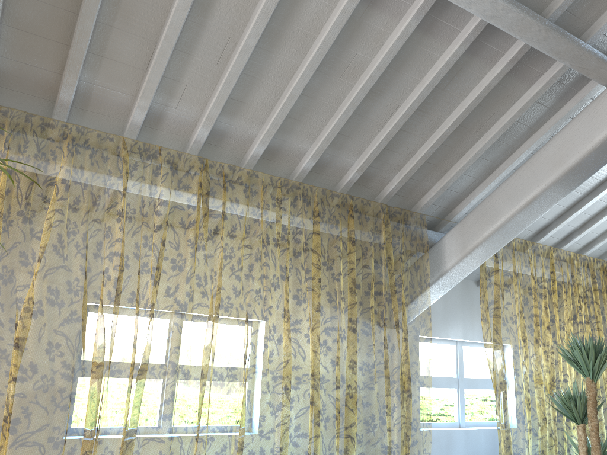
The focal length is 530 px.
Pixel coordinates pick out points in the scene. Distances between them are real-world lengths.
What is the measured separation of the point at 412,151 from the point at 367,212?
561 centimetres

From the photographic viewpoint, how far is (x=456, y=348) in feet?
19.4

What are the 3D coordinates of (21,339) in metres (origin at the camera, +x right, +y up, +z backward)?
(-6.70, -2.67, -12.48)

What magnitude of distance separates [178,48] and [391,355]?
23.9ft

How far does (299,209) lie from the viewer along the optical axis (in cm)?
942

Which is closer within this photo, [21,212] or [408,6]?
[408,6]

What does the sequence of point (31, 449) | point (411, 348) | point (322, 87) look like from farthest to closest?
point (411, 348) → point (31, 449) → point (322, 87)

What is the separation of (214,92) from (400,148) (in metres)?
1.55

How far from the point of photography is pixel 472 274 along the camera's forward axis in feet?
19.5

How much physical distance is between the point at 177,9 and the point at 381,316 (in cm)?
752

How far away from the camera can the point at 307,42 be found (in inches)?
126

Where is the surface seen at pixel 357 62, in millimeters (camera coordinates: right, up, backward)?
(351, 1068, -3401)

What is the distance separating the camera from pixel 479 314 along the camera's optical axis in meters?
6.03

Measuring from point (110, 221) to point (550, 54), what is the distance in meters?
7.67

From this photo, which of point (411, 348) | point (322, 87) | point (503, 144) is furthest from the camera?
point (411, 348)

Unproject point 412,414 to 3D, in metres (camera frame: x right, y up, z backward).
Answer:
(1.93, -3.30, -9.27)

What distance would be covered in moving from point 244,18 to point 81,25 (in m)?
0.88

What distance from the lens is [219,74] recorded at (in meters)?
3.27

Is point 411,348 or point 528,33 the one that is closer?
point 528,33

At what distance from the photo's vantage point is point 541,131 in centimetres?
423

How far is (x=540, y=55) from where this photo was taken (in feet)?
12.0

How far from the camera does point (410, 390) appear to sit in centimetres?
1252

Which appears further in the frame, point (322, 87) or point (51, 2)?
point (322, 87)
